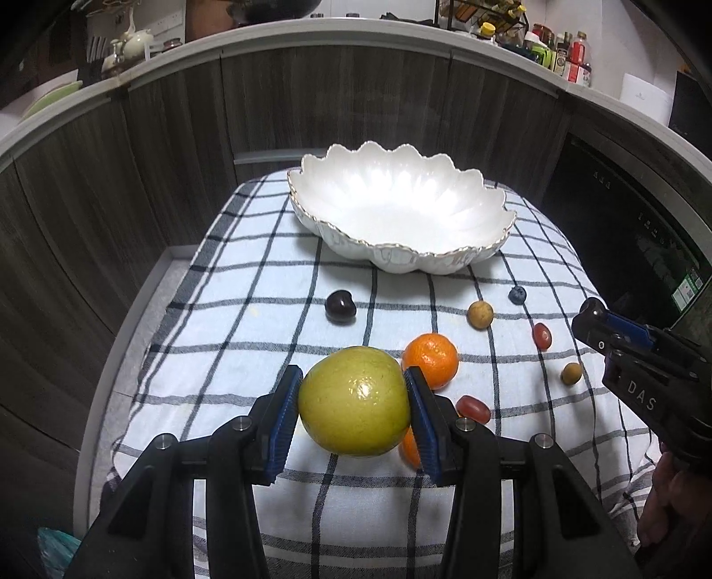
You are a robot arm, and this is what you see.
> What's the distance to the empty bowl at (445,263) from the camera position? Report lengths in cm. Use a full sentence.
The empty bowl at (445,263) sits 23.9 centimeters from the camera.
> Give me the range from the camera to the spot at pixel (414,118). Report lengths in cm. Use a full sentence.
The camera is separated from the spot at pixel (414,118) by 59.5 centimeters.
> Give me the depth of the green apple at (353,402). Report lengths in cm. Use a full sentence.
In this image, the depth of the green apple at (353,402) is roughly 9.0 centimeters.
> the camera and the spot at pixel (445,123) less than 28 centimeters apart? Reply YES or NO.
NO
